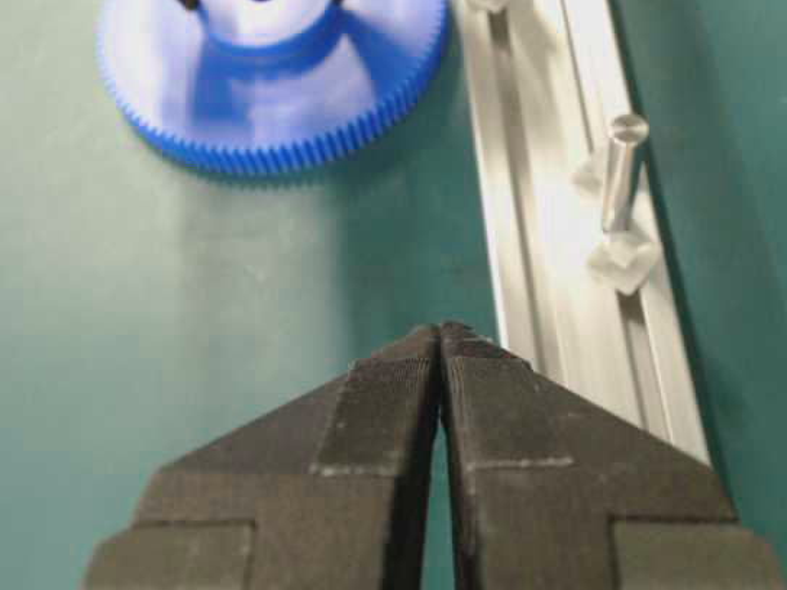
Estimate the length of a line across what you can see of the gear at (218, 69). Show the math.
Real size: about 13.7 cm
Opposite edges: (100, 69), (432, 69)
Apparent size = 432 - 100 = 332 px
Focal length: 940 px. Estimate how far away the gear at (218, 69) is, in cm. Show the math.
Distance from the camera = focal length * real size / apparent size = 940 * 13.7 / 332 = 38.8 cm
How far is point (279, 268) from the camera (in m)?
0.35
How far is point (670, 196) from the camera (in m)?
0.35
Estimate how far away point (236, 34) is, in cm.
37.1
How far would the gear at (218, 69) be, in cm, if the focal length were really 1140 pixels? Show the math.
Distance from the camera = focal length * real size / apparent size = 1140 * 13.7 / 332 = 47.0 cm
